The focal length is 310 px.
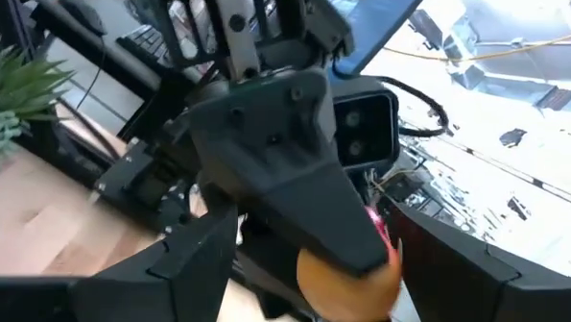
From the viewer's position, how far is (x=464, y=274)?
0.221ft

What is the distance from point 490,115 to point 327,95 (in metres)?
4.66

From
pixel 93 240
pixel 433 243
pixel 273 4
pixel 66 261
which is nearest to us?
pixel 433 243

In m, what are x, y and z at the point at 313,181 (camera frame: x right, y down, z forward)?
(0.009, 0.006, 0.097)

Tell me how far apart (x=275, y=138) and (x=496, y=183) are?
472.7cm

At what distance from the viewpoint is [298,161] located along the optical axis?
0.10 m

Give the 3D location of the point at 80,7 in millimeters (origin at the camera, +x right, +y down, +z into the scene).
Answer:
(-484, -362, 725)

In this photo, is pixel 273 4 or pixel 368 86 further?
pixel 368 86

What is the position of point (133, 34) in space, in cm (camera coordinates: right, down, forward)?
(-43.7, -36.5, 88.9)

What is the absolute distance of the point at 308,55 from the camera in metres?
0.22

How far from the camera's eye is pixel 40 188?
0.37 m

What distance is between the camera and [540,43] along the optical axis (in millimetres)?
3232

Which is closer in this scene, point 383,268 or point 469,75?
point 383,268

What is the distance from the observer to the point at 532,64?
11.449 feet

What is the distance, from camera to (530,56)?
3.44m

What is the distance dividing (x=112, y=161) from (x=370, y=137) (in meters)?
0.44

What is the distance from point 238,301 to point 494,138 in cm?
445.8

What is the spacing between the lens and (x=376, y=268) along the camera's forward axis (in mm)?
80

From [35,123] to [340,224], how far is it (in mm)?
459

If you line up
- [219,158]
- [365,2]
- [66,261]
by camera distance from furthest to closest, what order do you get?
[365,2]
[66,261]
[219,158]

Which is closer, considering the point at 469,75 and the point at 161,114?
the point at 161,114

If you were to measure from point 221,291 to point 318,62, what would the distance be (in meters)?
0.17

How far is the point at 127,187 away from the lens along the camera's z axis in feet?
1.45
